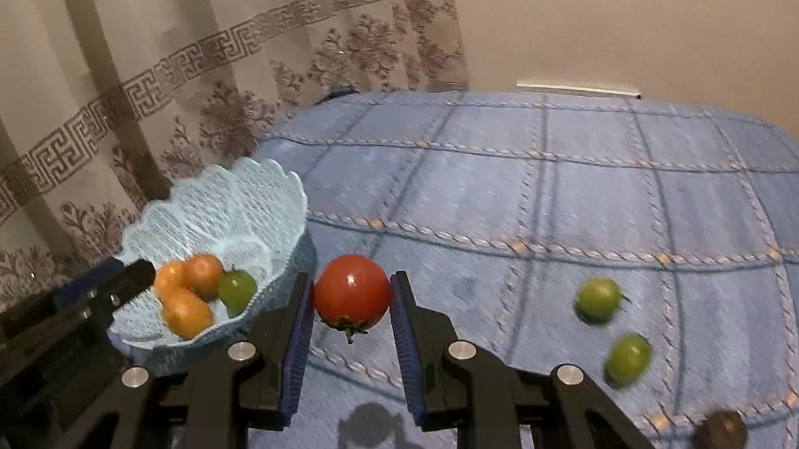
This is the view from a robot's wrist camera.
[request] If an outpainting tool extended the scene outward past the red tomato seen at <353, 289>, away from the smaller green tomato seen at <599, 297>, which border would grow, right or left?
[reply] left
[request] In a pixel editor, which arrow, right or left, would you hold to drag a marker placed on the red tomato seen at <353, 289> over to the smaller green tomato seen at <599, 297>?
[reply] right
